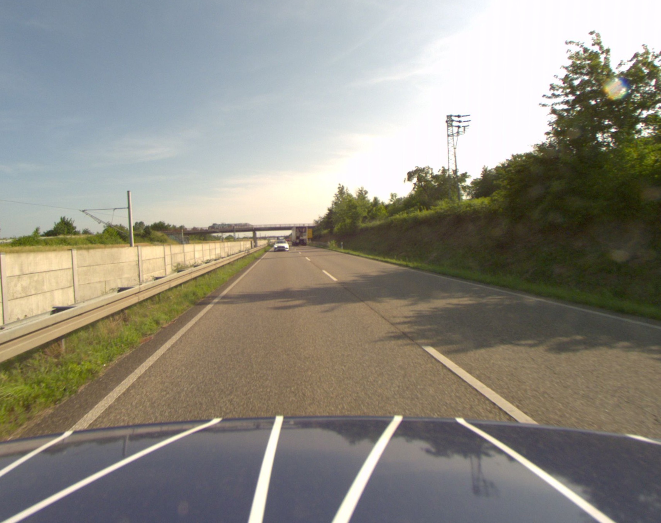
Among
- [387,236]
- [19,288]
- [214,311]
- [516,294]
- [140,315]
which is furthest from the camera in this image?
[387,236]

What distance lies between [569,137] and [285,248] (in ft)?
114

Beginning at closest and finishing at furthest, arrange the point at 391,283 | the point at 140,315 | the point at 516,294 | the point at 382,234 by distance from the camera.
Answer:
the point at 140,315 < the point at 516,294 < the point at 391,283 < the point at 382,234

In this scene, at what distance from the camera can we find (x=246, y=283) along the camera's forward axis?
13265 millimetres

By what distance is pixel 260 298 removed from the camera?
9832 millimetres

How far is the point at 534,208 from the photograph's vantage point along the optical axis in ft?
53.9

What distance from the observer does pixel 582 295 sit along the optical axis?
11.0 m

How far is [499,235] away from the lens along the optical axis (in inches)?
740

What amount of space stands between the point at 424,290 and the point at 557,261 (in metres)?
5.60

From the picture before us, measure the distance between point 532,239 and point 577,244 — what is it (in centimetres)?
250

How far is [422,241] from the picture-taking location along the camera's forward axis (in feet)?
89.6

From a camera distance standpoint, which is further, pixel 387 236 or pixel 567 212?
pixel 387 236

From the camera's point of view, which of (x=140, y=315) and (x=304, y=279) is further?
(x=304, y=279)

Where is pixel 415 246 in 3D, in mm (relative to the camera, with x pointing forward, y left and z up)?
(27565, -5994, 1151)

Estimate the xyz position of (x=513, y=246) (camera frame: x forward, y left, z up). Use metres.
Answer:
(16.64, -7.73, 0.72)

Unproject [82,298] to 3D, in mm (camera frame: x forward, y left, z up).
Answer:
(18199, 14196, -2159)

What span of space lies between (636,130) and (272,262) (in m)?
19.0

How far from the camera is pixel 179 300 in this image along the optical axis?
30.7 ft

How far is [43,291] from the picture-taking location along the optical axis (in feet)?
49.8

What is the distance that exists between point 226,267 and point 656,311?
15570 millimetres

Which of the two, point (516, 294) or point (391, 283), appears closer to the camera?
point (516, 294)

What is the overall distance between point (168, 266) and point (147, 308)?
2882 cm

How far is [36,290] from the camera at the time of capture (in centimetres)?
1471
